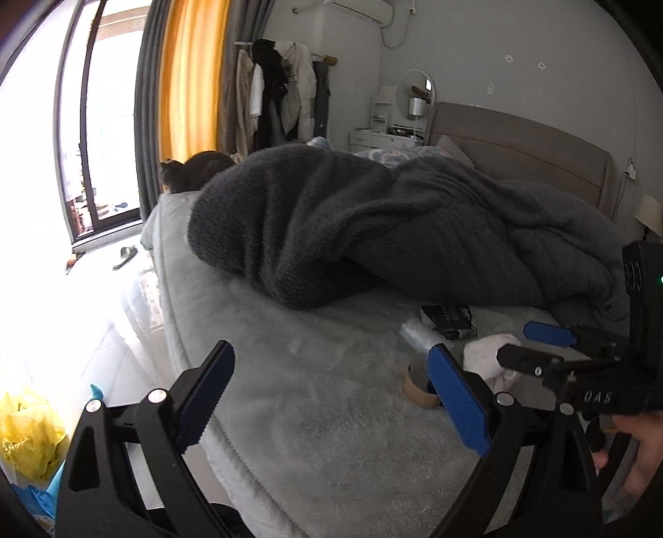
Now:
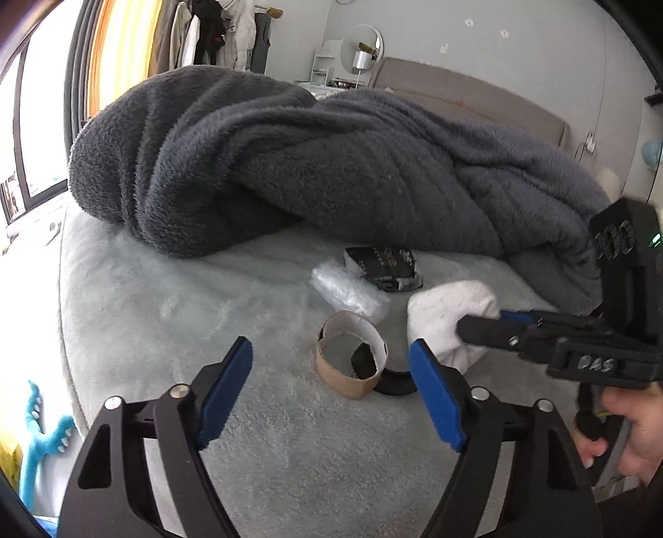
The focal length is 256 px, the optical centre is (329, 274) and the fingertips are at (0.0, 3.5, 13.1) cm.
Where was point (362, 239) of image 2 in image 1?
[434, 299]
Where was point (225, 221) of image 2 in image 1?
[333, 283]
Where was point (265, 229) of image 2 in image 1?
[359, 288]
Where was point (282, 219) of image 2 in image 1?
[372, 281]
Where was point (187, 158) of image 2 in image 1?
[317, 242]
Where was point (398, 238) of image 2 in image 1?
[461, 297]
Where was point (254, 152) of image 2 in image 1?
[362, 238]
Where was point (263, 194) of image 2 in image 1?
[364, 266]
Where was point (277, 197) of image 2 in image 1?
[375, 269]
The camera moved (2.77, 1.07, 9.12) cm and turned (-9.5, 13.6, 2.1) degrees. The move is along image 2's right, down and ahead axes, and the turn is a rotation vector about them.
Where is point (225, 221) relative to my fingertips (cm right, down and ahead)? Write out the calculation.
Same point in image 1: (333, 283)
Lens distortion: too large to triangulate
Depth by eye ≈ 21.8 cm
Right of the camera ≈ -9.6 cm
Down from the camera ≈ -4.9 cm
Offset = (right, down, depth) − fingertips = (-9.6, -4.9, 21.8) − (0.0, 3.5, 13.1) = (-9.6, -8.4, 8.7) cm
Between the fingers? no
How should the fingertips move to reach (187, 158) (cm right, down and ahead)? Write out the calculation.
Same point in image 1: (317, 242)
Lens distortion: too large to triangulate
Depth by eye ≈ 15.2 cm
Right of the camera ≈ -10.4 cm
Down from the camera ≈ -8.5 cm
Offset = (right, down, depth) − fingertips = (-10.4, -8.5, 15.2) − (0.0, 3.5, 13.1) = (-10.4, -12.0, 2.1) cm
Between the fingers? no
